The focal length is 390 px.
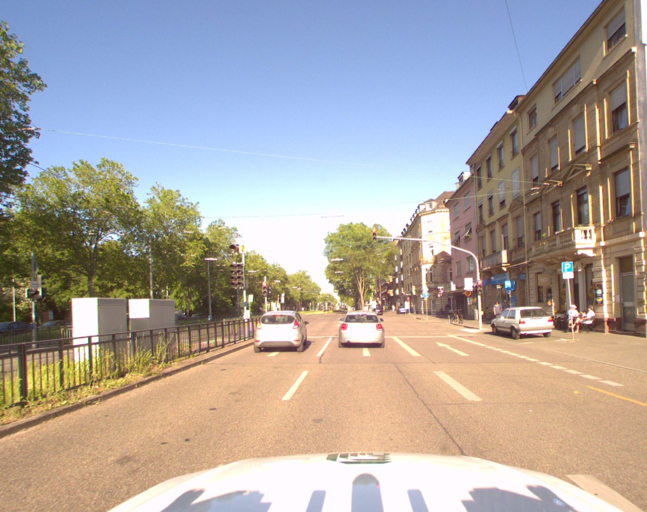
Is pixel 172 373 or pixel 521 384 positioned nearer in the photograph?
pixel 521 384

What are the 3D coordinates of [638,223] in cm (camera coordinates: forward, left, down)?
(1497, -1268, -130)

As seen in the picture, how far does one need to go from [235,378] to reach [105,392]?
2.47 m

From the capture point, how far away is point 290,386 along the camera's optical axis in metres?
7.41

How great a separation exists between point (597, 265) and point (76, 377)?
1994 cm

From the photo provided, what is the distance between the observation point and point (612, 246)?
54.0ft

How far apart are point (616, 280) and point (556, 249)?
3300mm

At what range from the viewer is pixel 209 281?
220 feet

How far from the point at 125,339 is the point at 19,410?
2.95 m

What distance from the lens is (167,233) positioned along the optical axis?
2028 inches

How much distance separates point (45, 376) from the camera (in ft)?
20.9

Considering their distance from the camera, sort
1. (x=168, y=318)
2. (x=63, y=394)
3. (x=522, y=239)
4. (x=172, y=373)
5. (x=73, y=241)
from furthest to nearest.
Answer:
(x=73, y=241)
(x=522, y=239)
(x=168, y=318)
(x=172, y=373)
(x=63, y=394)

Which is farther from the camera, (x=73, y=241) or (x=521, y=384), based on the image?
(x=73, y=241)

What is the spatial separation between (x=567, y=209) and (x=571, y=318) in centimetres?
570

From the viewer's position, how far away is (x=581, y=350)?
12.2 metres

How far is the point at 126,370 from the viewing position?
27.4ft

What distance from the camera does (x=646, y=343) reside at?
1245 cm

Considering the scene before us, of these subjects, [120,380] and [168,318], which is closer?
[120,380]

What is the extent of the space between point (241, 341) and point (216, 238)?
190 feet

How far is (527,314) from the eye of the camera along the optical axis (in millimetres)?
16396

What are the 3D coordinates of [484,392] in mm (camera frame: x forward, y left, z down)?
(6529, -2887, 2403)

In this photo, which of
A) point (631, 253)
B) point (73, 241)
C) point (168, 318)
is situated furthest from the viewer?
point (73, 241)

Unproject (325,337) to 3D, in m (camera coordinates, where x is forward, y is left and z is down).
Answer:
(19.06, -0.15, 4.04)
